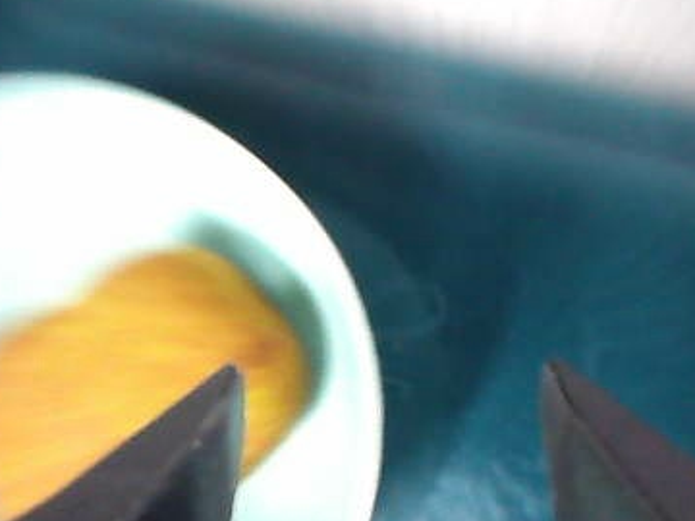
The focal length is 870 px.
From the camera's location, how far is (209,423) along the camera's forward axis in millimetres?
106

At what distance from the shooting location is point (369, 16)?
0.697 ft

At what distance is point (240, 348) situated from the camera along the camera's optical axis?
0.567 ft

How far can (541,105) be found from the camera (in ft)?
0.66

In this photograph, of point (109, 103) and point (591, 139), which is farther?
point (591, 139)

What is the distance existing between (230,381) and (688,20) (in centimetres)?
14.5

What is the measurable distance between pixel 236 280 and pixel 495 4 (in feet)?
0.30

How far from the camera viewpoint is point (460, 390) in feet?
0.66

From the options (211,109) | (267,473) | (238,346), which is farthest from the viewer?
(211,109)

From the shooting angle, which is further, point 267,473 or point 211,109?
point 211,109

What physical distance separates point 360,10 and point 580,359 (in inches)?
3.93

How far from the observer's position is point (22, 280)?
20.9 cm

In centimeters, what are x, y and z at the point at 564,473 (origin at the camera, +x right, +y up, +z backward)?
(2.7, -2.6, -10.8)

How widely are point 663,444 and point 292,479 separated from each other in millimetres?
108

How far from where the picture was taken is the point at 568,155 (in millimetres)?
200

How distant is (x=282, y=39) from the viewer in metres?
0.21

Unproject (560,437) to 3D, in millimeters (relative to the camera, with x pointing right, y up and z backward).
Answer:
(26, -22, -109)

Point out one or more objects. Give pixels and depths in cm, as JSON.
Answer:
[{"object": "orange fruit", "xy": [122, 371], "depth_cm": 17.2}]
